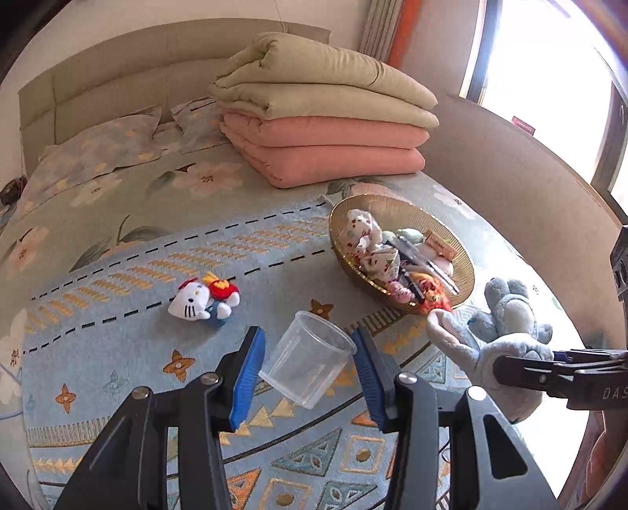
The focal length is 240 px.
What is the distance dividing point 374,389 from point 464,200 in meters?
1.471

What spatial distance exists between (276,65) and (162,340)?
50.1 centimetres

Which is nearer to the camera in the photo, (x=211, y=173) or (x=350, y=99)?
(x=350, y=99)

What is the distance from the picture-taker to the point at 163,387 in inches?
8.72

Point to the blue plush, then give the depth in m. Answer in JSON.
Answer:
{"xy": [495, 345], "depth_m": 0.123}

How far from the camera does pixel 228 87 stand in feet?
1.646

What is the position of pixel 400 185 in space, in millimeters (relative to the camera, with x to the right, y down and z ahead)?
(287, -260, 673)

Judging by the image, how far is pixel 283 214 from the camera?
18.72 inches

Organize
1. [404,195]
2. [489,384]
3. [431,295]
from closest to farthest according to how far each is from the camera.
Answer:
[489,384] < [431,295] < [404,195]

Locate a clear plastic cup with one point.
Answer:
(310, 359)

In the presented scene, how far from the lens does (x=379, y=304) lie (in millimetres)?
350

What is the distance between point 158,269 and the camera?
1.106 feet

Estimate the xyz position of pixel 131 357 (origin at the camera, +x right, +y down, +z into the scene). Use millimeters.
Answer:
(-227, 112, 235)

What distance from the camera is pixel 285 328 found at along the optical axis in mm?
304

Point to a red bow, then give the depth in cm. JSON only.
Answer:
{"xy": [188, 284], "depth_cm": 29.1}

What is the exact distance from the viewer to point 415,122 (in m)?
0.591

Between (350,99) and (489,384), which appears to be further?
(350,99)

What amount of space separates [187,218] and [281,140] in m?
0.267

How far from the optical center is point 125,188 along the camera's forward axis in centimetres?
50.6

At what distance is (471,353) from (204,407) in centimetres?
16.8
